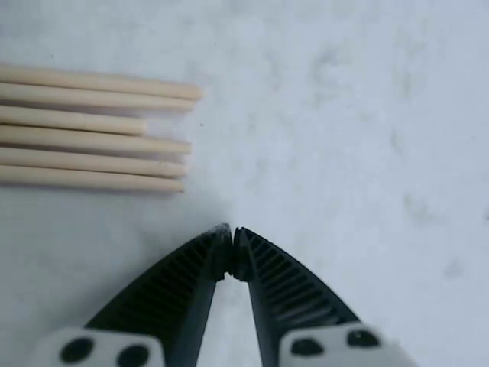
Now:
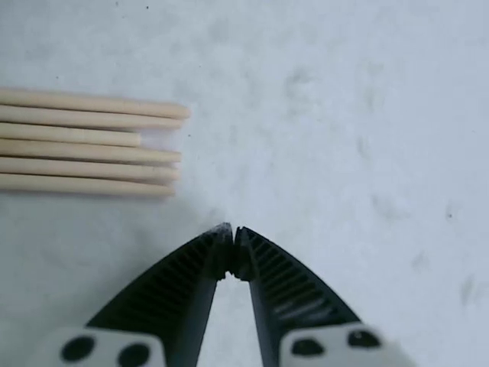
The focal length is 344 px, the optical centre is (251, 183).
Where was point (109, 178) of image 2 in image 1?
[111, 170]
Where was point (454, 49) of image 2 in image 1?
out of view
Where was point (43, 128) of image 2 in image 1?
[37, 111]
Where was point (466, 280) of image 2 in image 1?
out of view
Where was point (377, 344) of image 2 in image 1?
on the gripper
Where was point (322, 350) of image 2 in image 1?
on the gripper
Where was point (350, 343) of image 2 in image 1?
on the gripper
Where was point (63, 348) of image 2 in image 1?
on the gripper
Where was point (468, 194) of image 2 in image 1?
out of view
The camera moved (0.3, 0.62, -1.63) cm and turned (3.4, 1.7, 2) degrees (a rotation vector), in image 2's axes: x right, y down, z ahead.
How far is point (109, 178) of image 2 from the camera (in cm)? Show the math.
In image 1: (111, 170)
Lens distortion: small
Corrected for the turn = (111, 170) rotated by (-3.4, -1.7, -2) degrees = (99, 196)
Shift in y = 196 − 178 = 18 px
Pixels from centre = 196 − 183 = 13 px
Depth = (focal length × move down − pixels from centre × move ahead) ÷ shift = (344 × 0.62 − 13 × (-1.63)) ÷ 18 = (213.28 − (-21.19)) ÷ 18 = 234.47 ÷ 18 = 13.0 cm
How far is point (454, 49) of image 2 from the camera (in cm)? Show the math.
In image 1: out of view, so can't triangulate
Depth by eye ≈ 20.6 cm
